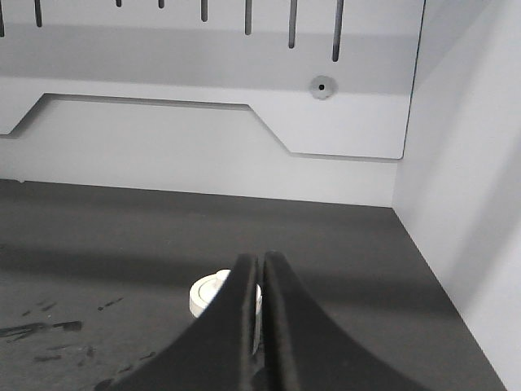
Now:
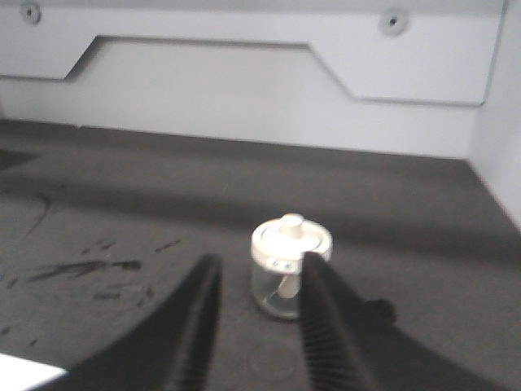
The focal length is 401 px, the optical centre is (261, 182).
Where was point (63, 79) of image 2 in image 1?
[8, 134]
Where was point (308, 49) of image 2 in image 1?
[249, 108]
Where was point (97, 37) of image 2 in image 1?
[44, 94]
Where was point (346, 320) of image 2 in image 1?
on the gripper
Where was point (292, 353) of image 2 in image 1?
out of view
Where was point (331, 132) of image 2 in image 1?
[272, 183]
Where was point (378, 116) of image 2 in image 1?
[314, 169]
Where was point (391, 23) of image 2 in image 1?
[319, 88]
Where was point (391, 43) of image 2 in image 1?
[321, 106]
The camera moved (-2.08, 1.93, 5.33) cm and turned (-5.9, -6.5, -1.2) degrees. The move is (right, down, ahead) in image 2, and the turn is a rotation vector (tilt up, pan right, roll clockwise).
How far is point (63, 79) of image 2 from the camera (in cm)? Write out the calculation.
In image 1: (8, 134)
Lens distortion: small
Corrected for the turn = (8, 134) rotated by (5.9, 6.5, 1.2) degrees = (65, 91)
Disparity in y = 91 − 79 = 12 px
Pixels from centre = 91 − 182 = -91 px
Depth = (focal length × move down − pixels from centre × move ahead) ÷ disparity = (401 × 1.93 − (-91) × 5.33) ÷ 12 = (773.93 − (-485.03)) ÷ 12 = 1258.96 ÷ 12 = 104.9 cm
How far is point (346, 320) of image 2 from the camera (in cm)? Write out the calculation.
In image 1: it moves with the camera, so can't triangulate
Estimated depth ≈ 8.2 cm
